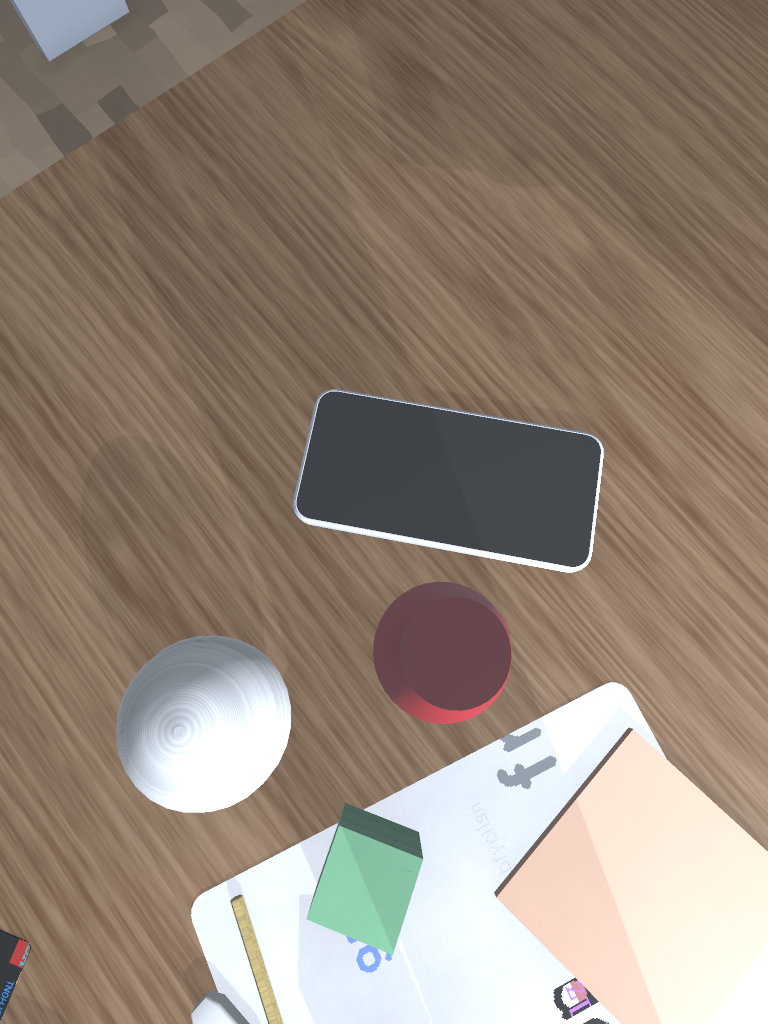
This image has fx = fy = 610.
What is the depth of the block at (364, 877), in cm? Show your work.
True size ≈ 3.6 cm
Opposite edges: (324, 863), (411, 893)
Size in pixels = √((411 - 324)² + (893 - 863)²) = 92 px
Depth = focal length × true size / size in pixels = 610 × 3.6 / 92 = 23.9 cm
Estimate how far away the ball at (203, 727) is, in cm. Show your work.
True size ≈ 6.6 cm
Opposite edges: (203, 636), (203, 811)
Size in pixels = 811 - 636 = 175 px
Depth = focal length × true size / size in pixels = 610 × 6.6 / 175 = 23.0 cm
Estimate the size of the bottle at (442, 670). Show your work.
True size ≈ 4.5 cm
Opposite edges: (442, 582), (442, 723)
Size in pixels = 723 - 582 = 141 px
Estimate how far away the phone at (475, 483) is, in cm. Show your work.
True size ≈ 15.0 cm
Opposite edges: (304, 452), (597, 506)
Size in pixels = √((597 - 304)² + (506 - 452)²) = 298 px
Depth = focal length × true size / size in pixels = 610 × 15.0 / 298 = 30.7 cm
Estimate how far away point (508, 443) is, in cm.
31.0
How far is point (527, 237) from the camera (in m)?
0.345
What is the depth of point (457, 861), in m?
0.276
